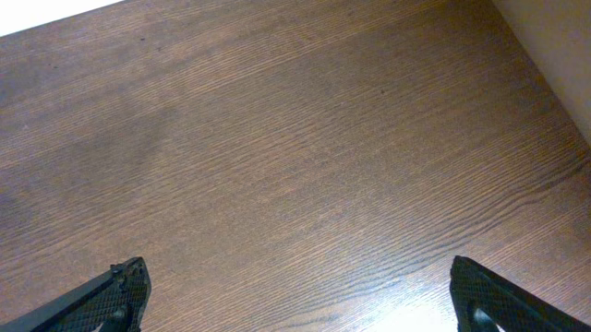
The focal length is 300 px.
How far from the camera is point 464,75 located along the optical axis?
0.370m

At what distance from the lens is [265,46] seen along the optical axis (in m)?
0.355

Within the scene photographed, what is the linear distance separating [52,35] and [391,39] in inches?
15.64

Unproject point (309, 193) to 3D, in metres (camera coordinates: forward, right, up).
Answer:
(0.318, 0.018, -0.030)

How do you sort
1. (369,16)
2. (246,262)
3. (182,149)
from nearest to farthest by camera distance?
(246,262) < (182,149) < (369,16)

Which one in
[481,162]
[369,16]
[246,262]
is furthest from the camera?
[369,16]

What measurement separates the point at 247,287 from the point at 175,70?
24.7 cm

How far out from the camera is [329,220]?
1.028 ft

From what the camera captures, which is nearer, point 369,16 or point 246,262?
point 246,262

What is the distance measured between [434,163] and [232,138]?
22.8 cm

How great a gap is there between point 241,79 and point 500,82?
0.320 meters

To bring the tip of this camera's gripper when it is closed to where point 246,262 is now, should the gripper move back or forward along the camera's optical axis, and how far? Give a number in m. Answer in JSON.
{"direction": "forward", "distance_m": 0.202}

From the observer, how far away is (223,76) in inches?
13.44

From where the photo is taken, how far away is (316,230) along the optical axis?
31.0cm

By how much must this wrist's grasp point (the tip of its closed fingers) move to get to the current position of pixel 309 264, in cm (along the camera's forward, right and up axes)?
(20.7, 1.7, -6.5)

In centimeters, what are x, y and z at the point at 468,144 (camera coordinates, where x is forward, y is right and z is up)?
(34.8, 20.5, 2.4)

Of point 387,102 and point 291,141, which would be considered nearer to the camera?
point 291,141

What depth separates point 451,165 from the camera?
340mm

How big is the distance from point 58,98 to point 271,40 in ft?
0.797

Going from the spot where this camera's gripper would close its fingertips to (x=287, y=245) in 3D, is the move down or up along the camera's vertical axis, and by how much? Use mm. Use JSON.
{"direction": "down", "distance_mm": 47}

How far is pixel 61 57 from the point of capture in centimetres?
33.0

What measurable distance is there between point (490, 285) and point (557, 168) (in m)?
0.383

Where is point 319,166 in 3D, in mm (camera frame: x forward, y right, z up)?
(326, 28, -2)

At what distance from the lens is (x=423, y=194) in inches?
12.95

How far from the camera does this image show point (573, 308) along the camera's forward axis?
316 millimetres

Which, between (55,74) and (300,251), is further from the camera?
(55,74)

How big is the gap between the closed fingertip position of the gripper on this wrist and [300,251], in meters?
0.216
